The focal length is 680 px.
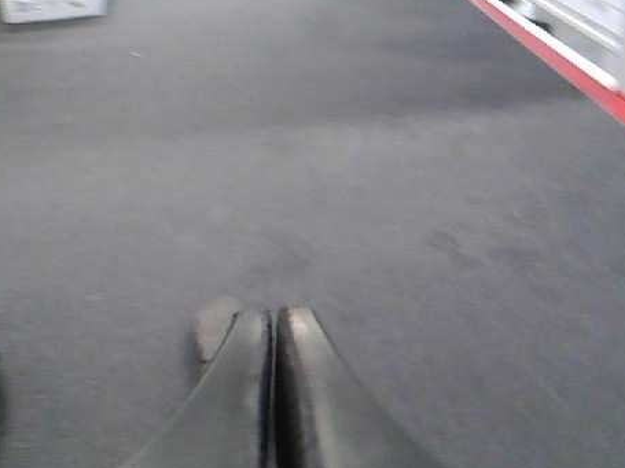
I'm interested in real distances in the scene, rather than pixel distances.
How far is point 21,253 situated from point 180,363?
0.17 m

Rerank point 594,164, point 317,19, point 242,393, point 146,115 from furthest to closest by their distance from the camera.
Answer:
point 317,19 > point 146,115 > point 594,164 > point 242,393

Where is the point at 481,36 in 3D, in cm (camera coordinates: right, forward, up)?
(20.7, 83.6, 24.3)

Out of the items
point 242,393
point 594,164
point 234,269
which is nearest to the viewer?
point 242,393

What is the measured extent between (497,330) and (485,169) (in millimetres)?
193

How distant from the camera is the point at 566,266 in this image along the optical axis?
1.404ft

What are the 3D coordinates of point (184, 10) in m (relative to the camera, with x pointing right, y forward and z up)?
(-0.199, 1.029, 0.349)

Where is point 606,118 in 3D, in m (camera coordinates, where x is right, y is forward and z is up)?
(0.258, 0.613, 0.103)

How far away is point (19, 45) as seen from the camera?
0.89 metres

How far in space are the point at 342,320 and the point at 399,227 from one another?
10.7cm

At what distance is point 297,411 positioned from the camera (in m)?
0.09

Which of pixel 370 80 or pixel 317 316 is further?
pixel 370 80

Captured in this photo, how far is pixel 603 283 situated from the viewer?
41.2cm

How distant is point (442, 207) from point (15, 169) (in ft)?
1.16

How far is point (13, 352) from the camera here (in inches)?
14.69

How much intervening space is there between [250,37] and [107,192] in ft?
1.43

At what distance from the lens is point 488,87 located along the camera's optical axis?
0.69m

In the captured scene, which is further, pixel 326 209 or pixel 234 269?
pixel 326 209

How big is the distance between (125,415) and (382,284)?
0.17m

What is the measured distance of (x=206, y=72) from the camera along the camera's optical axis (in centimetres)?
76.5

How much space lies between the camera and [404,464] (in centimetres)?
7.9

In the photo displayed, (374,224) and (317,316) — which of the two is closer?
(317,316)

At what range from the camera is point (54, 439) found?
322 mm
